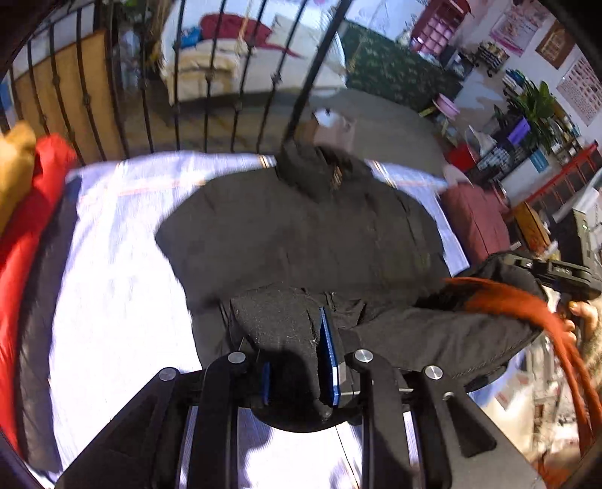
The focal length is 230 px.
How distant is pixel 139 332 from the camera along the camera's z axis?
0.751 ft

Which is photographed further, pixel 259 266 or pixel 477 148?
pixel 477 148

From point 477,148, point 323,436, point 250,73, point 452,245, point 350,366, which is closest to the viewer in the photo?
point 350,366

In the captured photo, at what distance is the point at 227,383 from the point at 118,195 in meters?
0.392

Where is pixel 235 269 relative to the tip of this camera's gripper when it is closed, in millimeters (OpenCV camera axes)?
(-79, -13, 146)

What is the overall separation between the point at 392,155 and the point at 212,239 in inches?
61.79

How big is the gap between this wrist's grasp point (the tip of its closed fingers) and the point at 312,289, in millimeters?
163

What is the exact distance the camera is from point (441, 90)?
6.461 ft

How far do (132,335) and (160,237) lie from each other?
0.467 ft

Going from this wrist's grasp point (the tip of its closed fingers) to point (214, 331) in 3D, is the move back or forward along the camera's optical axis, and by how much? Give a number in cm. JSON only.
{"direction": "forward", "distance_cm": 11.2}

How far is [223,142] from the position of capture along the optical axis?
107.5 cm

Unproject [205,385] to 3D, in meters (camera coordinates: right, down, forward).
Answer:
(-0.030, 0.043, 0.061)

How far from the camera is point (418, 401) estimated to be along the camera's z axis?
0.061 m

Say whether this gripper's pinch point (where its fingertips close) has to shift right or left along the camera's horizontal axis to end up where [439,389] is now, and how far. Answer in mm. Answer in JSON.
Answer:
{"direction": "right", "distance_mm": 46}

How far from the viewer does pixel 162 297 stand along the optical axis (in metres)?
0.259

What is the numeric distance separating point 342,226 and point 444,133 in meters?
3.020

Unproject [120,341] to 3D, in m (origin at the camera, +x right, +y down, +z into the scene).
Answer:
(-0.231, 0.116, 0.214)

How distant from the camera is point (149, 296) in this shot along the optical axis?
0.254 meters

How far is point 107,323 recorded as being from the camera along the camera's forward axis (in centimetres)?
21.7

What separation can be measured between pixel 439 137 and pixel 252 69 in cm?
235.8

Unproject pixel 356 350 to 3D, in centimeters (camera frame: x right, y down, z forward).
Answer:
(2.3, 4.0, 8.6)

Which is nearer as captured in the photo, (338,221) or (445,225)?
(338,221)

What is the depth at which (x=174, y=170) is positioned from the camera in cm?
34.8

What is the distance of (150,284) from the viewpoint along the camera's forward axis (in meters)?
0.261

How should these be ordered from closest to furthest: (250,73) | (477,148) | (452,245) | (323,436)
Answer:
(323,436)
(452,245)
(250,73)
(477,148)

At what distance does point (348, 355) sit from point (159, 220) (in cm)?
33.2
